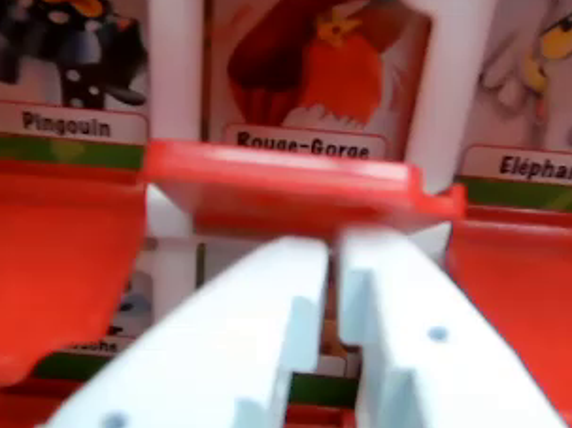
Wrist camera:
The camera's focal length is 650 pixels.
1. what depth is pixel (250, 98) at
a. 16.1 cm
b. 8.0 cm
b. 8.0 cm
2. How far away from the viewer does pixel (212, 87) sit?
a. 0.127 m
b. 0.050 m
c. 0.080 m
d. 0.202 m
c. 0.080 m
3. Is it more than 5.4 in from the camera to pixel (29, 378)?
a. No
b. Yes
a. No
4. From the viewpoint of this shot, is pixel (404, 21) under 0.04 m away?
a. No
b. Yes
a. No
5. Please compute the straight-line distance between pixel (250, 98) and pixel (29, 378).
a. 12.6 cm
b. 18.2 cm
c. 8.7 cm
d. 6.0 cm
d. 6.0 cm
